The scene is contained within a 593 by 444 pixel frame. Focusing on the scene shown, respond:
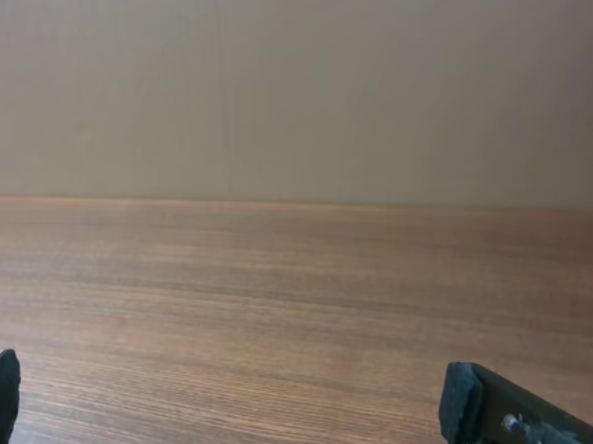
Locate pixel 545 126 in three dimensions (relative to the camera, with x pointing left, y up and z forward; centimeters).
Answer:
(-28.6, 11.1, 56.3)

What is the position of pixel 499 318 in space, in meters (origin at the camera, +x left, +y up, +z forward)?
(-0.172, -0.083, 0.411)

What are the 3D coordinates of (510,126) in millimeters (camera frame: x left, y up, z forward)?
(-250, 113, 568)

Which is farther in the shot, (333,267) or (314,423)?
(333,267)

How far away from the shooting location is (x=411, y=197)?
624 millimetres

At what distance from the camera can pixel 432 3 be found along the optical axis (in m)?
0.518

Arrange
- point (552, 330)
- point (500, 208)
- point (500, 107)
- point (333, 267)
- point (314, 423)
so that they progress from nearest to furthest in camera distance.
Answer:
point (314, 423) → point (552, 330) → point (333, 267) → point (500, 107) → point (500, 208)

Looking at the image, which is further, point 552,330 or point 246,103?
point 246,103

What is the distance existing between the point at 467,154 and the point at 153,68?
0.424m

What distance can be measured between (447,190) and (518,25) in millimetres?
202

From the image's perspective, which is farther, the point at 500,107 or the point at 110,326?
the point at 500,107

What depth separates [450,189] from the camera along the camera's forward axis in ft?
2.008

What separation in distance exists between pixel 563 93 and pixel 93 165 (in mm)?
633

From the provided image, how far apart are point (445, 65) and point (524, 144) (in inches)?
5.38

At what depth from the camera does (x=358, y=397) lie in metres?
0.331

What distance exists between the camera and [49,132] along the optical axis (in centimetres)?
66.0

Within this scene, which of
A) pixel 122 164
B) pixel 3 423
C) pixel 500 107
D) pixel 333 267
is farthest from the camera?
pixel 122 164

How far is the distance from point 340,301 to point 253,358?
10.9 centimetres

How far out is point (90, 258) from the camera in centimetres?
51.6

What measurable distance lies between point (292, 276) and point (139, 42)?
377 millimetres

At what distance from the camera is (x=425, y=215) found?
596 mm

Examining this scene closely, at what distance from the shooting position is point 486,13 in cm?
51.6

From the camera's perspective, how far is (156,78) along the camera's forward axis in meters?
0.599
